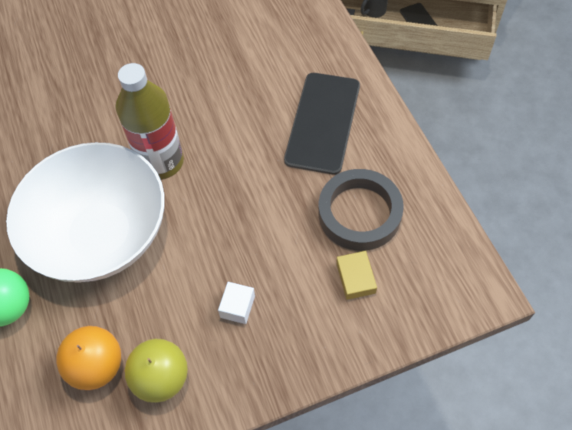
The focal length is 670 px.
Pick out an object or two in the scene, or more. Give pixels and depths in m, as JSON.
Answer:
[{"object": "block", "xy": [236, 302], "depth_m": 0.771}, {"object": "bowl", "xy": [86, 212], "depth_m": 0.860}]

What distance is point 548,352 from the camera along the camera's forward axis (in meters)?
1.60

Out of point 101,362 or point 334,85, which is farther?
point 334,85

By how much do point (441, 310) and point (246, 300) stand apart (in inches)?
8.99

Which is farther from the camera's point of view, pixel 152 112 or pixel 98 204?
pixel 98 204

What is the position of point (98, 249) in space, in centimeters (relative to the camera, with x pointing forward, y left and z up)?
(83.4, 23.4, -4.3)

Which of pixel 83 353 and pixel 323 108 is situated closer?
pixel 83 353

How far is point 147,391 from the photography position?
0.70m

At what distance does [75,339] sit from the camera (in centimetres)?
71.7

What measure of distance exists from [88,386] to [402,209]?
0.42m

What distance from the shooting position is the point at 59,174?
851 mm

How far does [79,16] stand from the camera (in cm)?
103.4

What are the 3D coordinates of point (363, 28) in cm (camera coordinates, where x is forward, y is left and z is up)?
(185.8, -21.6, 51.6)

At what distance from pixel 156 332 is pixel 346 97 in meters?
0.41

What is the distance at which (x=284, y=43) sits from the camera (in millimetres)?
996

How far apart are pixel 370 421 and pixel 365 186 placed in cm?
84.5

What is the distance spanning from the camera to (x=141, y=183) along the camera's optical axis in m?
0.85

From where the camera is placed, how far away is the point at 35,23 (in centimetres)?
103.0
